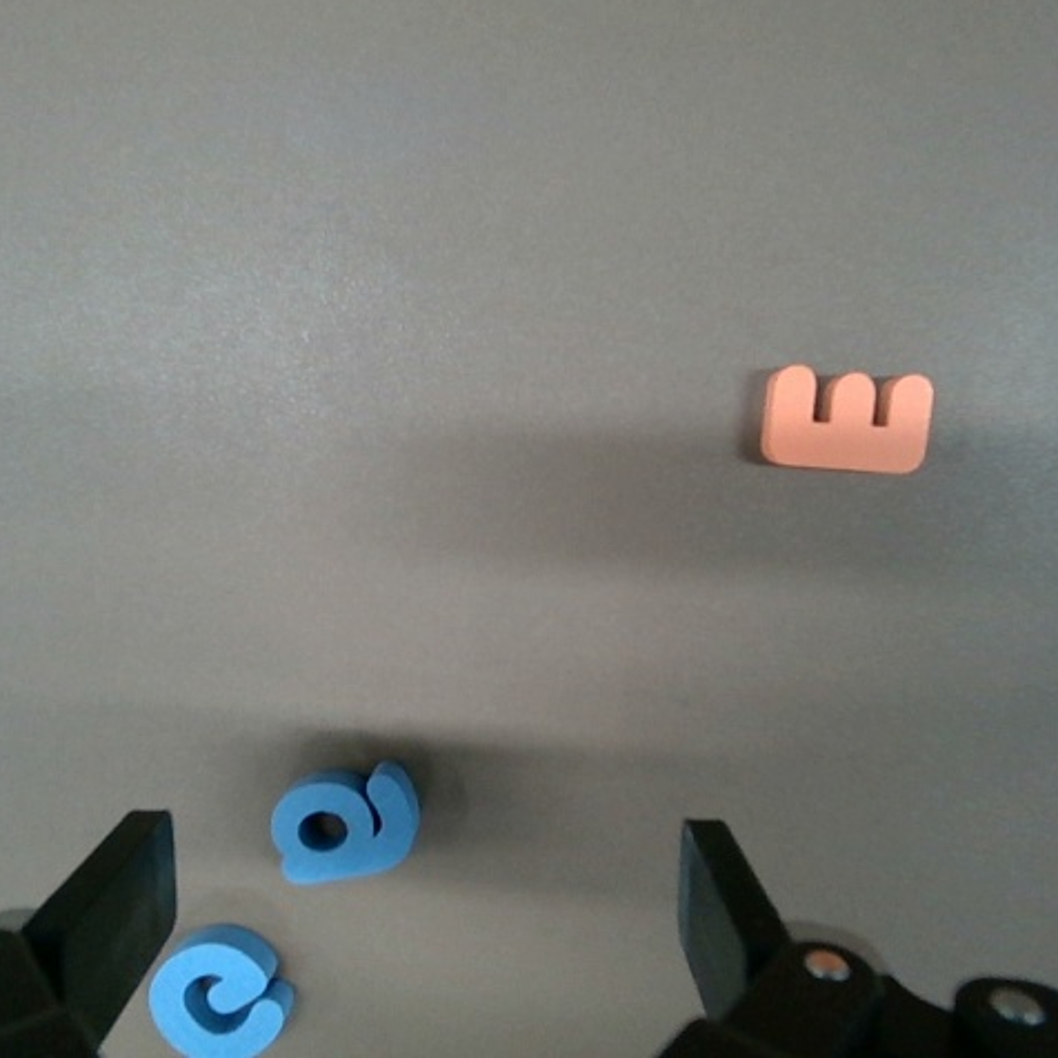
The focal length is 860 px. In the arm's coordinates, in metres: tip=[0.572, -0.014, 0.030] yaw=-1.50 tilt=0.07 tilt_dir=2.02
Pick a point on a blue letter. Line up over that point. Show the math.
Blue letter: pixel (343, 819)
Spot straight below the gripper: (447, 784)
Offset right in the picture ≈ -0.022 m
Offset up in the picture ≈ -0.005 m
Picture right, in the arm's axes = (cos(yaw), sin(yaw)) = (cos(-1.50), sin(-1.50)) = (0.071, -0.997)
Picture up, in the arm's axes = (-sin(yaw), cos(yaw)) = (0.997, 0.071)
Move = offset right × picture right + offset up × picture up = -0.022 × (0.071, -0.997) + (-0.005) × (0.997, 0.071) = (-0.007, 0.022) m
Target = tip + move = (0.572, -0.014) + (-0.007, 0.022) = (0.565, 0.008) m
Length of the move = √((-0.007)² + 0.022²) = 0.023 m
Lined up before moving (within 0.02 m)? 0.023 ≥ 0.02, so no
